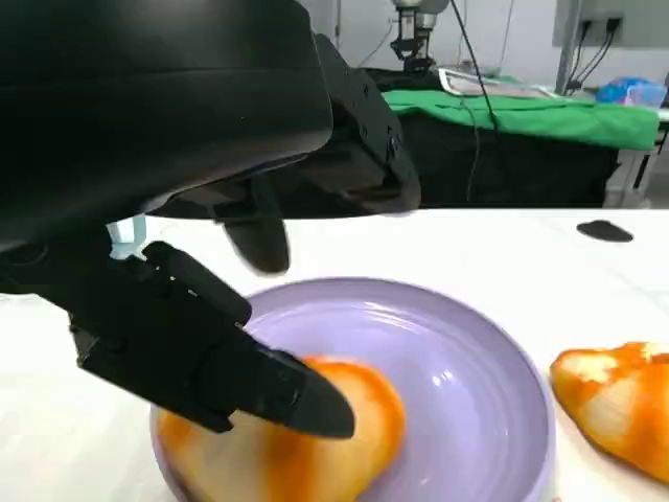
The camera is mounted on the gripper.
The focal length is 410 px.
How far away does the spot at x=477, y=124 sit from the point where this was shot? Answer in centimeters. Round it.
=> It's 72 cm away.
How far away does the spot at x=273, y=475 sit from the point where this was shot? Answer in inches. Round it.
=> About 6 in from the camera.
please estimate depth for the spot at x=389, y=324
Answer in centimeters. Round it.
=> 28 cm or so.
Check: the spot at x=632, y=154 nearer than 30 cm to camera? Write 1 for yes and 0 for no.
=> 0
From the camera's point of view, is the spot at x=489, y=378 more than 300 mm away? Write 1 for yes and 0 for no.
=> 0
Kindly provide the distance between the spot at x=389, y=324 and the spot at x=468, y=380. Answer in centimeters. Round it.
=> The distance is about 7 cm.
